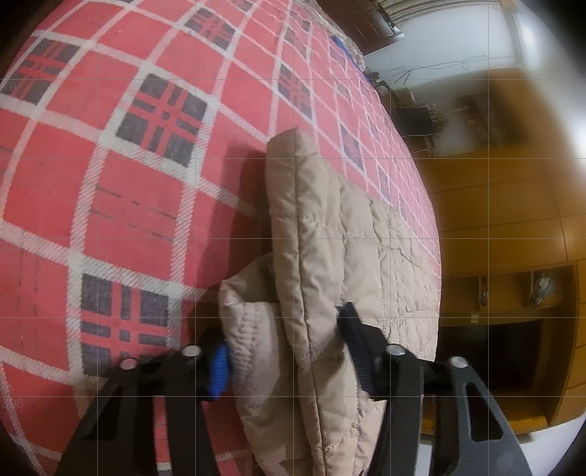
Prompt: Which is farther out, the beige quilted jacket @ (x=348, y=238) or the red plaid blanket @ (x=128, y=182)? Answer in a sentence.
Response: Of the two, the beige quilted jacket @ (x=348, y=238) and the red plaid blanket @ (x=128, y=182), the farther is the beige quilted jacket.

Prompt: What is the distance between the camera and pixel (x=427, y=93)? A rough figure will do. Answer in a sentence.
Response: By my estimate, pixel (x=427, y=93) is 206 cm from the camera.

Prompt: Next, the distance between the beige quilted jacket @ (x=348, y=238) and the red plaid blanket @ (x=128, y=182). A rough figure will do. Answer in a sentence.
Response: The distance of the beige quilted jacket @ (x=348, y=238) from the red plaid blanket @ (x=128, y=182) is about 13 cm.

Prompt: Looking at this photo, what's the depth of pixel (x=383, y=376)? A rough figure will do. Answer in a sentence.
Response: Seen from the camera, pixel (x=383, y=376) lies at a depth of 7 cm.

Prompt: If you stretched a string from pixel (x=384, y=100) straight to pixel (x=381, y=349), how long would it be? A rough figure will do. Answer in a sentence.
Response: The distance from pixel (x=384, y=100) to pixel (x=381, y=349) is 279 cm.

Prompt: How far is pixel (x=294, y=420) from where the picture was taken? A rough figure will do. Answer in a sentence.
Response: Seen from the camera, pixel (x=294, y=420) lies at a depth of 9 cm.

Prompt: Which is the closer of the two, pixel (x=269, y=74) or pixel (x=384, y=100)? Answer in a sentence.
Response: Between pixel (x=269, y=74) and pixel (x=384, y=100), the lens is nearest to pixel (x=269, y=74).

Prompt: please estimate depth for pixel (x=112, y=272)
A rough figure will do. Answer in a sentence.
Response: The scene depth at pixel (x=112, y=272) is 7 cm.

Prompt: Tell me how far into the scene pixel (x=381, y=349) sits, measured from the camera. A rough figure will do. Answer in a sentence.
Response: From the viewpoint of this photo, pixel (x=381, y=349) is 8 cm away.

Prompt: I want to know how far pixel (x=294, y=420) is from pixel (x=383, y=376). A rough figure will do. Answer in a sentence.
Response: The direct distance between pixel (x=294, y=420) and pixel (x=383, y=376) works out to 6 cm.

